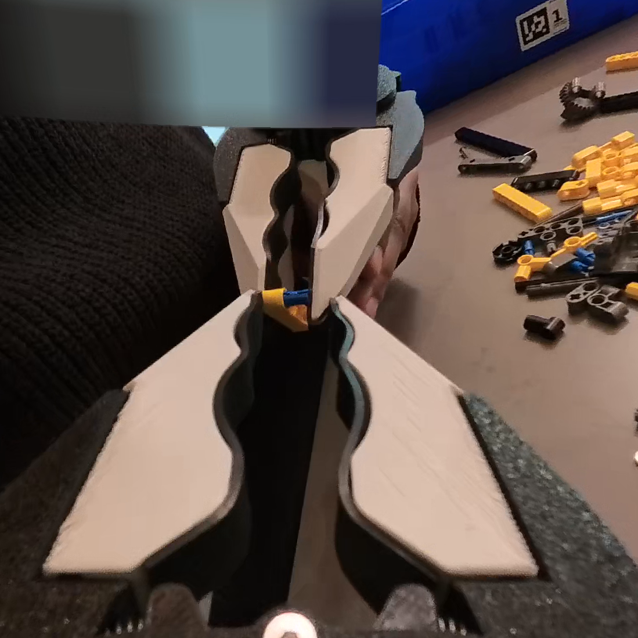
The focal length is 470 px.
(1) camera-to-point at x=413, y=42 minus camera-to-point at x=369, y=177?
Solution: 26.6 centimetres farther.
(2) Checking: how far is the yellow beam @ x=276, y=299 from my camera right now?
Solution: Its depth is about 15.2 centimetres.
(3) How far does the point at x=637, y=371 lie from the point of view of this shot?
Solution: Somewhere near 18.6 centimetres.
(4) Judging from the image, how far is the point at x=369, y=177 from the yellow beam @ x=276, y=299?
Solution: ~6.7 centimetres
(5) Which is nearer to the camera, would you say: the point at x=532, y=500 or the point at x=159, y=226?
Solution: Going with the point at x=532, y=500.
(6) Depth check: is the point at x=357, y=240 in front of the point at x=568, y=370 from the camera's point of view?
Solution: yes
